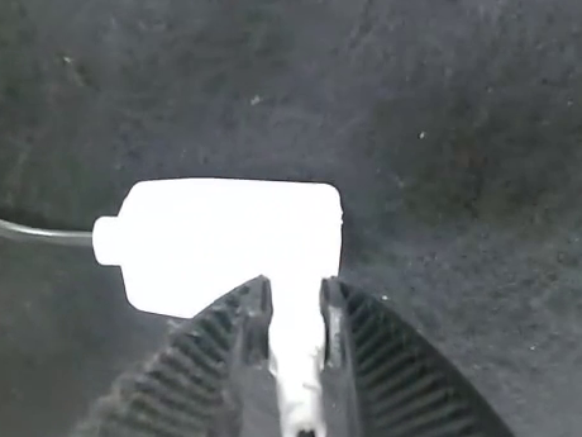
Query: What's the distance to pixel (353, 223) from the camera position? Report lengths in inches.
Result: Around 5.5 inches
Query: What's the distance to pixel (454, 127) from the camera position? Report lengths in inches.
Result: Around 4.8 inches
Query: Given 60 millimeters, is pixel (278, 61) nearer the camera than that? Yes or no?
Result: No
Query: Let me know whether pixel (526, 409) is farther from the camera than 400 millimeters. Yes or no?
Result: No
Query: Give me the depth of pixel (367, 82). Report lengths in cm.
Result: Around 11.7 centimeters
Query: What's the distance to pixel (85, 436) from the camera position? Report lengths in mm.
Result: Around 87 millimeters
